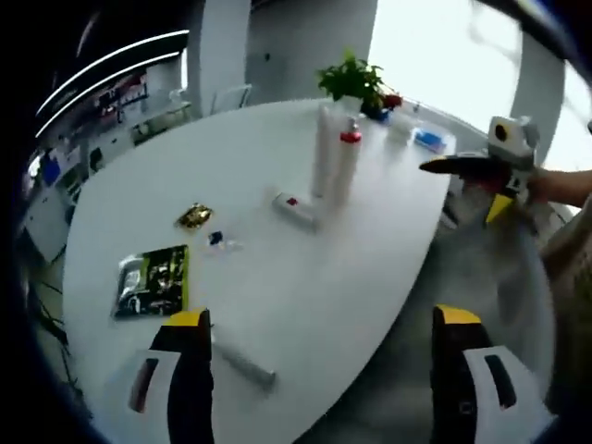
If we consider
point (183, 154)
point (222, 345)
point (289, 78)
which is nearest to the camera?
point (222, 345)

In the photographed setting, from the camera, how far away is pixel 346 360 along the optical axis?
0.181m

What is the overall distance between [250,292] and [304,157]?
15.36 inches

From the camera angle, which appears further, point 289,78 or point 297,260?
point 289,78

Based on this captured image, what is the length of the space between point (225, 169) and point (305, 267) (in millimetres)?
335

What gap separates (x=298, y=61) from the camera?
2067 mm

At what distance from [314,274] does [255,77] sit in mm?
3497

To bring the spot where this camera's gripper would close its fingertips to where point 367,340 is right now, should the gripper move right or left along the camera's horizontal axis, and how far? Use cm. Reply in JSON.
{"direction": "right", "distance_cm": 6.5}

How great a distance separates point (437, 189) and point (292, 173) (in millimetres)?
404

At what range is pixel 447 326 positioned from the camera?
7.0 cm

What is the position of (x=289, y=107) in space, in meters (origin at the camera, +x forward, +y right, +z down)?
(1.014, -0.157, -0.720)

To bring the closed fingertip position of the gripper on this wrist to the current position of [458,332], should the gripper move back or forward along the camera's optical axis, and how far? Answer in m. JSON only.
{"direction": "back", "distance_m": 0.061}

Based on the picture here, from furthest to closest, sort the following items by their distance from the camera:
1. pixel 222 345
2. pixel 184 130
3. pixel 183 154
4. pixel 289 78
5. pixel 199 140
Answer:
pixel 289 78 > pixel 184 130 > pixel 199 140 > pixel 183 154 > pixel 222 345

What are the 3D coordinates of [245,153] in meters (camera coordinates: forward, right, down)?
(0.506, -0.199, -0.212)

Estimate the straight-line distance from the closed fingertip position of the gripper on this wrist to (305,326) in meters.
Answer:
0.106

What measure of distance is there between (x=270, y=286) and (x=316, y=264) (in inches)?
2.85

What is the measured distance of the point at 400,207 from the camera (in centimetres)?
38.8

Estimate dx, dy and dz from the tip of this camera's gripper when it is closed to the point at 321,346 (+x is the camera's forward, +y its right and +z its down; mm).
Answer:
(67, 10, 84)

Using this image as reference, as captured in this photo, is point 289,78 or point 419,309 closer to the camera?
point 419,309

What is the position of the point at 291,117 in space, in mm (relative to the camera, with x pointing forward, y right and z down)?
(825, -111, -521)

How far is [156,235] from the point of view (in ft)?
0.885

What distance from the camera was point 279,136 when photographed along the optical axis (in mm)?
617

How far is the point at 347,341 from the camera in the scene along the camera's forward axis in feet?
0.645

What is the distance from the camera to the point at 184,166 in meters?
0.444

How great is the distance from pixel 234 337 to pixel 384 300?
195 mm

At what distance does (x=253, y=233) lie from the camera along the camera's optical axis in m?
0.301

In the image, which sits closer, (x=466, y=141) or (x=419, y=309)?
(x=419, y=309)
